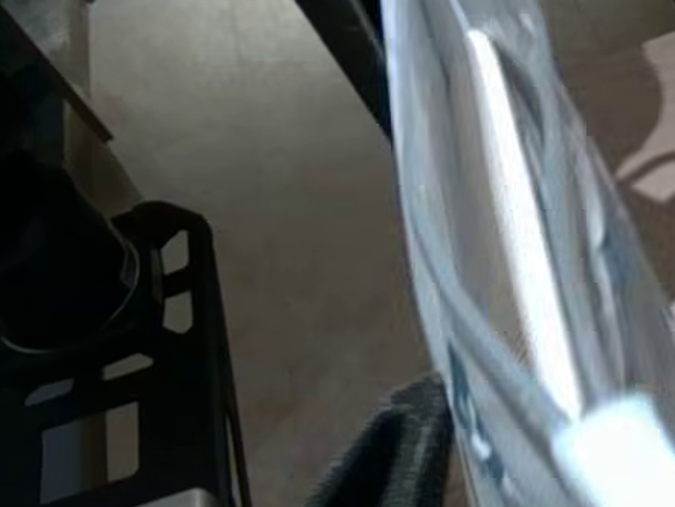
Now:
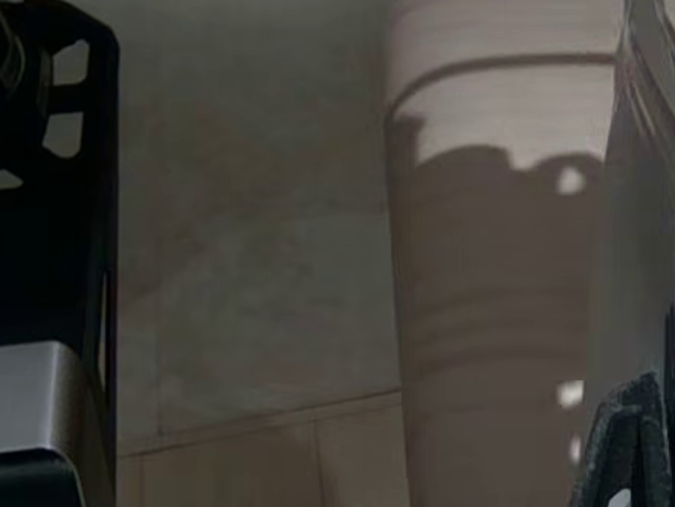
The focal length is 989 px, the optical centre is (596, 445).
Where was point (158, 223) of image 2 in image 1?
[286, 354]
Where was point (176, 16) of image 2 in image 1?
[272, 165]
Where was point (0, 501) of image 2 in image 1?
out of view
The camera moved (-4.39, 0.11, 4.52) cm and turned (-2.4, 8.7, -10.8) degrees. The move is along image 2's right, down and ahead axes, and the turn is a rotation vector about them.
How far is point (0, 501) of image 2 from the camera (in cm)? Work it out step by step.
In image 1: out of view, so can't triangulate
Estimated depth ≈ 37.7 cm
